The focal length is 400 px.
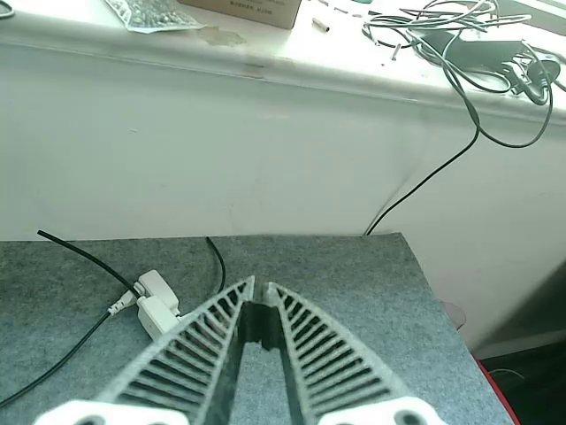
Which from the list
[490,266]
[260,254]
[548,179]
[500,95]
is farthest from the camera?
[490,266]

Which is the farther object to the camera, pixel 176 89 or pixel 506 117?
pixel 506 117

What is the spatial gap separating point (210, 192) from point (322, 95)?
171 millimetres

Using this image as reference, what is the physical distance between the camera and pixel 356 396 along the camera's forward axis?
0.085m

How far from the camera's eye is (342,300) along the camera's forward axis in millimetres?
517

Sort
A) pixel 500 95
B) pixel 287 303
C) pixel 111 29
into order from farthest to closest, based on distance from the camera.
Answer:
pixel 500 95
pixel 111 29
pixel 287 303

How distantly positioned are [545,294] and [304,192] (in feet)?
2.875

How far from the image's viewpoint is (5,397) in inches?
13.23

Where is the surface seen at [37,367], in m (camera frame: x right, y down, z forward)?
(-0.231, 0.139, 0.360)

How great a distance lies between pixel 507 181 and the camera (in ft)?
2.075

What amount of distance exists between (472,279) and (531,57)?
504mm

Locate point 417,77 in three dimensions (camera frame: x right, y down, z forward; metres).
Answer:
(0.129, -0.141, 0.414)

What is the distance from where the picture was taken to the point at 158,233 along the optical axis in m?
0.495

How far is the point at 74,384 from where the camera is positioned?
359 millimetres

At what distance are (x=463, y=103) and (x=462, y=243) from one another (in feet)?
1.183

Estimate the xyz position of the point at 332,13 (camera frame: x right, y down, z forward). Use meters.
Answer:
(0.044, -0.229, 0.459)

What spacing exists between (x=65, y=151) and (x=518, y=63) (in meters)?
0.518

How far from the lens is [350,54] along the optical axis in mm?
400

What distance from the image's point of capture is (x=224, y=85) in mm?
375

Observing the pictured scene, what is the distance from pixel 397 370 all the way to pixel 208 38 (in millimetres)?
403

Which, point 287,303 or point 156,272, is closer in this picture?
point 287,303

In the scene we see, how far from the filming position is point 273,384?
41.2 centimetres

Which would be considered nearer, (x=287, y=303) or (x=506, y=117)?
(x=287, y=303)
